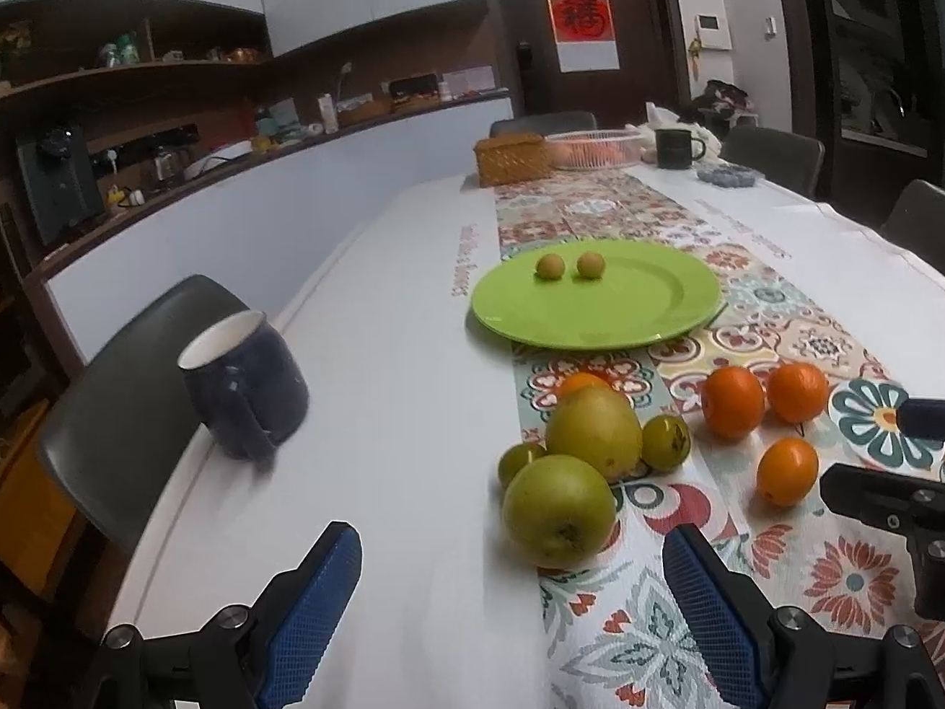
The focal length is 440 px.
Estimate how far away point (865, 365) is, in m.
0.26
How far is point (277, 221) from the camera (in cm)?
130.2
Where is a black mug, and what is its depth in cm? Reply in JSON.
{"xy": [242, 373], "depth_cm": 26.0}
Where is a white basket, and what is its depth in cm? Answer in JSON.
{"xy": [578, 148], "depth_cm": 88.8}
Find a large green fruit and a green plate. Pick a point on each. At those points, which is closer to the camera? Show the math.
Large green fruit: at (558, 513), depth ≈ 17.2 cm
Green plate: at (654, 291), depth ≈ 37.8 cm
Depths: 17.2 < 37.8
Closer to the camera: large green fruit
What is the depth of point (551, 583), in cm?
19.1
